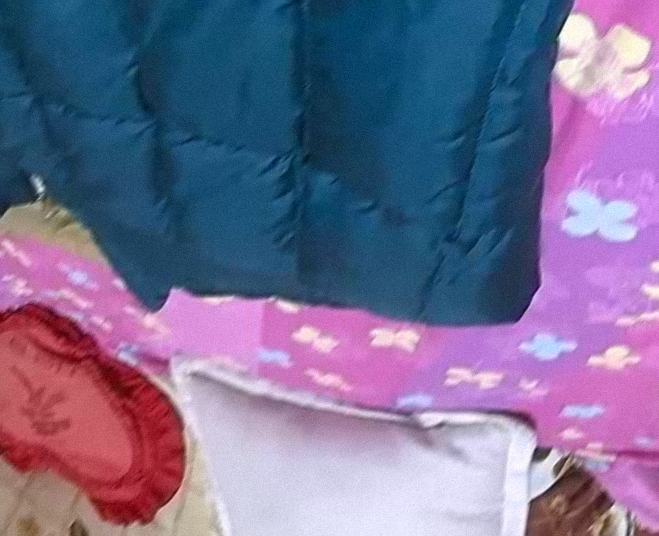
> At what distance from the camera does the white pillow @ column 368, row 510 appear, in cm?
About 57.0 centimeters
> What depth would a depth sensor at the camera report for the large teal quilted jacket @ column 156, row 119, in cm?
About 19.1 centimeters
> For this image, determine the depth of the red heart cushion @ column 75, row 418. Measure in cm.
About 82.3 centimeters
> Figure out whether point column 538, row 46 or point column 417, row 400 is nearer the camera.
Point column 538, row 46
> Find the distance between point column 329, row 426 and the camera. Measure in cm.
About 57.9 centimeters
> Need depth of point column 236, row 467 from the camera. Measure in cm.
About 63.6 centimeters
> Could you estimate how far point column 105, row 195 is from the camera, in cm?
About 24.8 centimeters
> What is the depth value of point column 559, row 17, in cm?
About 11.0 centimeters
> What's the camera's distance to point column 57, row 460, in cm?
About 86.0 centimeters
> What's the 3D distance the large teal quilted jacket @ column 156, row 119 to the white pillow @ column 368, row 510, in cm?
About 50.0 centimeters
